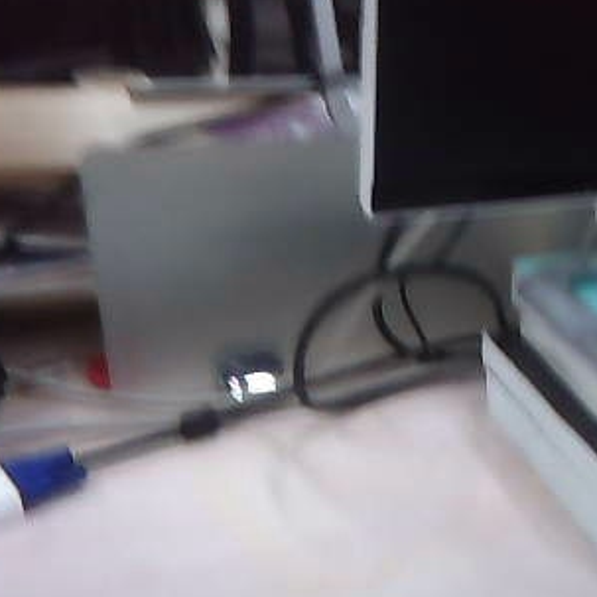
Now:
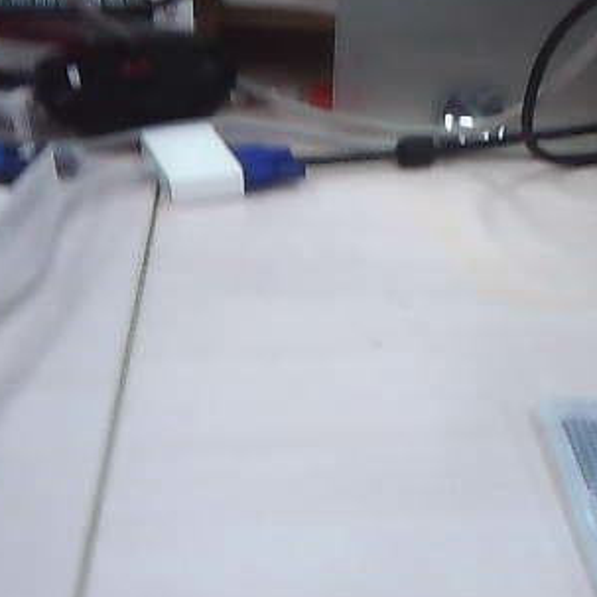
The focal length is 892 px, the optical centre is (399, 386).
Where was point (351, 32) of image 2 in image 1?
[117, 320]
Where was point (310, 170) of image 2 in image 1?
[91, 469]
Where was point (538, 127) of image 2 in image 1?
[315, 376]
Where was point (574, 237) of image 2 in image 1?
[359, 499]
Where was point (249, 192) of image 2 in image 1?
[28, 509]
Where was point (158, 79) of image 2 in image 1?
out of view
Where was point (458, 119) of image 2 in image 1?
[237, 377]
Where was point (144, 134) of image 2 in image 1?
out of view
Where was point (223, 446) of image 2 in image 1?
out of view
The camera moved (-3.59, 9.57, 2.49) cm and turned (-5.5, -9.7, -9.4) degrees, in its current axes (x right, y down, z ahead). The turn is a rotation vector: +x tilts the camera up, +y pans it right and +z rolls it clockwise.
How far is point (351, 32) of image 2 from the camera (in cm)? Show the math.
Match in image 1: (117, 320)
Lens distortion: small
Corrected for the turn = (117, 320) rotated by (5.5, 9.7, 9.4) degrees = (294, 205)
Parallax in y = 205 - 32 = 173 px
Pixels from centre = 205 - 386 = -181 px
Depth = (focal length × move down - pixels from centre × move ahead) / parallax = (892 × 9.57 - (-181) × 2.49) / 173 = (8536.44 - (-450.69)) / 173 = 8987.13 / 173 = 51.9 cm
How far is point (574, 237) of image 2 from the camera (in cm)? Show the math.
Match in image 1: (359, 499)
Lens distortion: small
Corrected for the turn = (359, 499) rotated by (5.5, 9.7, 9.4) degrees = (499, 418)
Parallax in y = 418 - 237 = 181 px
Pixels from centre = 418 - 386 = 32 px
Depth = (focal length × move down - pixels from centre × move ahead) / parallax = (892 × 9.57 - 32 × 2.49) / 181 = (8536.44 - 79.68) / 181 = 8456.76 / 181 = 46.7 cm
